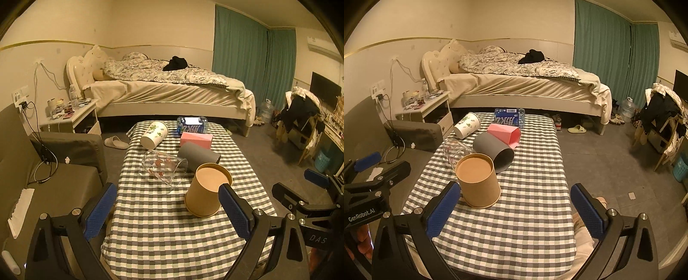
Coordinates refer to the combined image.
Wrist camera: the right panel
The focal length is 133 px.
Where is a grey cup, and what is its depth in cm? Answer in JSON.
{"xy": [494, 150], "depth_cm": 30.0}
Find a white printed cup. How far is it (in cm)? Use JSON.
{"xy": [467, 125], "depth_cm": 41.7}
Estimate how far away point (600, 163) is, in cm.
105.2
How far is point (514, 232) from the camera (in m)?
0.213
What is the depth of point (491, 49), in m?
1.581
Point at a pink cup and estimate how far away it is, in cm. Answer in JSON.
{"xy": [505, 133], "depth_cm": 37.7}
